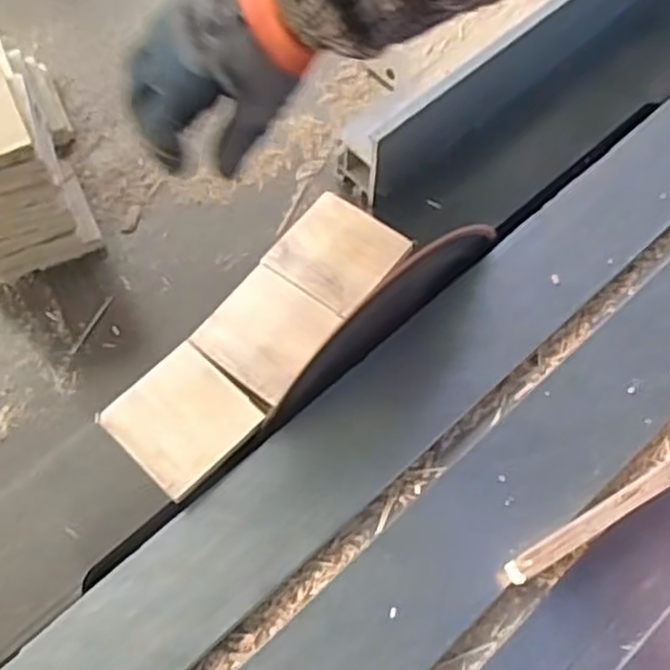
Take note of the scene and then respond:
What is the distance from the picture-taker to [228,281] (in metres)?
0.604

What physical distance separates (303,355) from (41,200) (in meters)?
0.223

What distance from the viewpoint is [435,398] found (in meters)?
0.550

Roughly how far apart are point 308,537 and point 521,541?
15.0 centimetres

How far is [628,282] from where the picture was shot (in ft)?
2.002

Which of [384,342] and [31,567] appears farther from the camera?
[384,342]

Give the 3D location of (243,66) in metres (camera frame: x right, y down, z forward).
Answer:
(-0.052, -0.154, 0.433)

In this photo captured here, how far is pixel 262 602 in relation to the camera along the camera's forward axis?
0.490 m

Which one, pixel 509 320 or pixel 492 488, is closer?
pixel 492 488

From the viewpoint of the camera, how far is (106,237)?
24.26 inches

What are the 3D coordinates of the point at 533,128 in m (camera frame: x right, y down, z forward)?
(0.187, -0.193, 0.701)

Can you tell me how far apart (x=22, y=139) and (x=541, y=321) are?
1.332ft

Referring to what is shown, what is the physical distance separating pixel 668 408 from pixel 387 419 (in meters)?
0.211

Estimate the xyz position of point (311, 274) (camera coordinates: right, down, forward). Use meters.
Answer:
(-0.019, -0.047, 0.587)

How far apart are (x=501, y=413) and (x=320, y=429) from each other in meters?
0.140

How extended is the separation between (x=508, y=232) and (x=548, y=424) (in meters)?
0.171

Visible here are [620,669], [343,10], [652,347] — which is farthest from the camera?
[652,347]

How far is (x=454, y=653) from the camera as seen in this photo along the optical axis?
1.562 ft

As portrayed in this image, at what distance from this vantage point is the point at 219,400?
53.9 centimetres

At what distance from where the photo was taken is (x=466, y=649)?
47.8cm

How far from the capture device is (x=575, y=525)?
481mm

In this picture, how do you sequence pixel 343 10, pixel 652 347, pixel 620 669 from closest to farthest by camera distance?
pixel 343 10
pixel 620 669
pixel 652 347

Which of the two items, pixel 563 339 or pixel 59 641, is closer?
pixel 59 641
